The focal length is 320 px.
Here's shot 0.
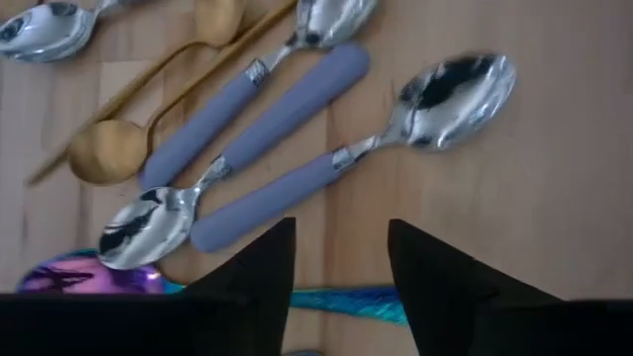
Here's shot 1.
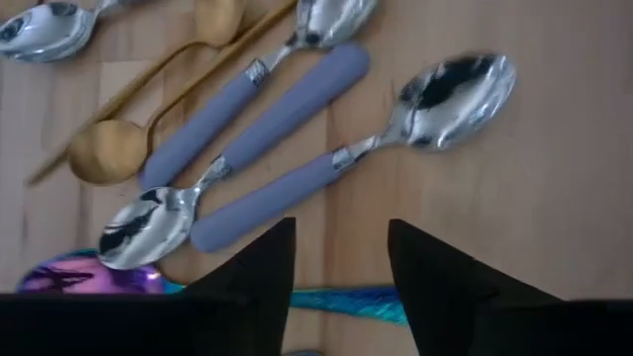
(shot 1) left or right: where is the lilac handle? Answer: left
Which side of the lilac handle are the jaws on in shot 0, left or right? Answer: right
